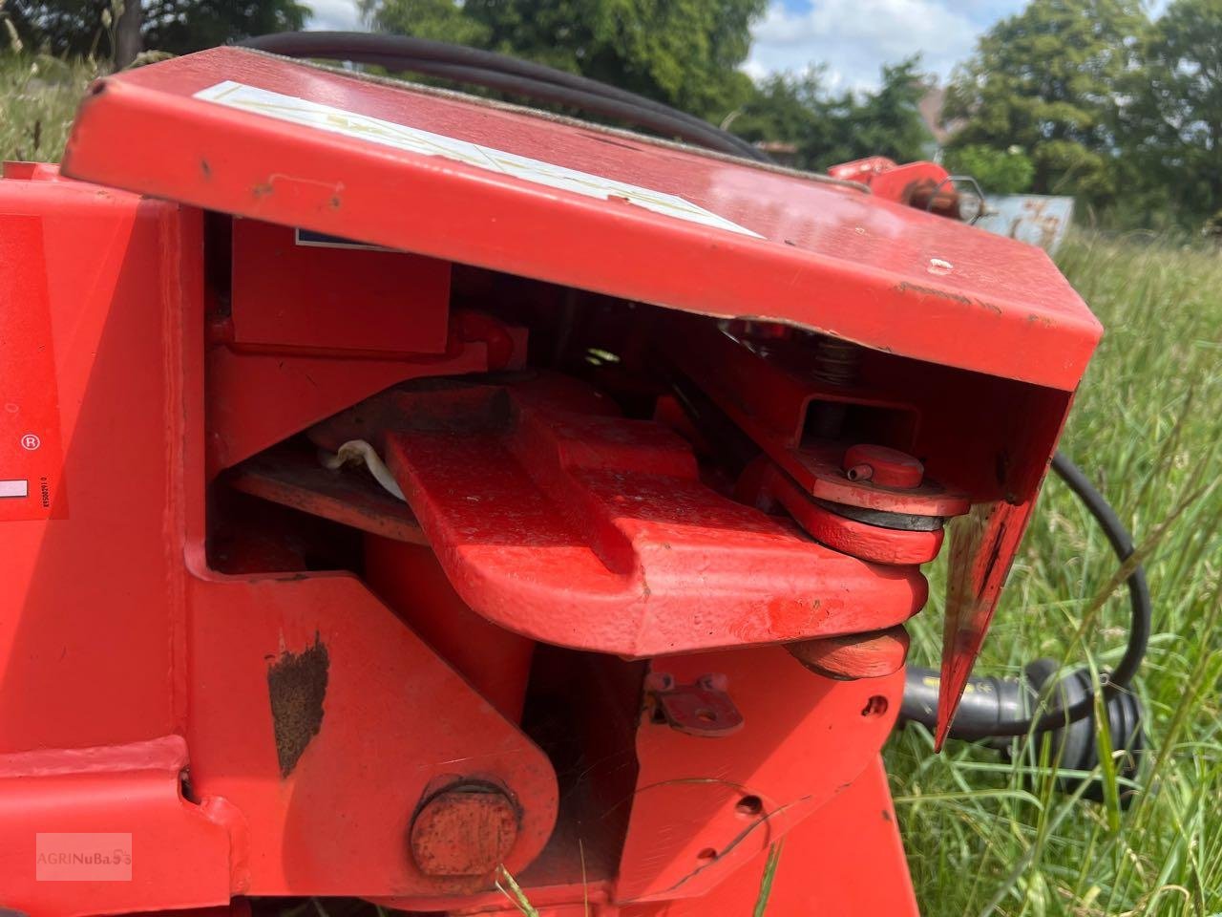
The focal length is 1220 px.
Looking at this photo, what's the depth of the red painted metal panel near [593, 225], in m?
0.503 m
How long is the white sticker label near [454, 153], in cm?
25.8 cm
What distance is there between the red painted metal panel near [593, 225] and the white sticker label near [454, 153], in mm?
81 mm
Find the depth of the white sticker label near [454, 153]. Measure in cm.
53.9 cm
